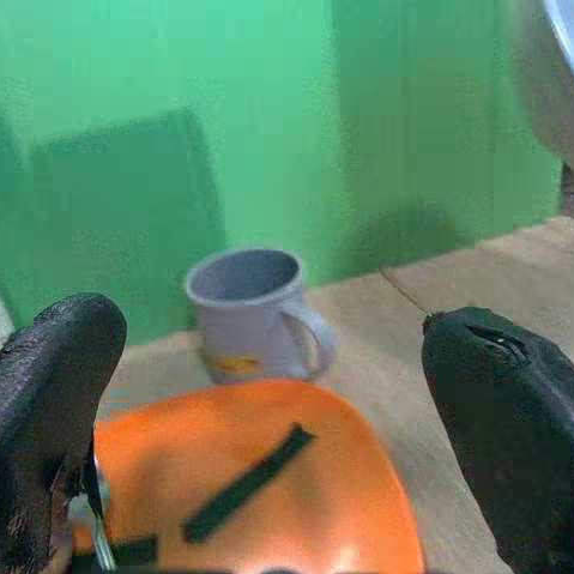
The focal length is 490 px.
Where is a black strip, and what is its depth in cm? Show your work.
Location: (246, 483)
Edge pixels: (185, 539), (307, 431)
Span in pixels = √((307 - 185)² + (539 - 431)²) = 163 px
Physical span ≈ 9.2 cm
Depth = focal length × physical span / span in pixels = 490 × 9.2 / 163 = 27.7 cm
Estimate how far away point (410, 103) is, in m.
0.41
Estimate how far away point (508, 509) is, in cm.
7.3
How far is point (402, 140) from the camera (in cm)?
42.2
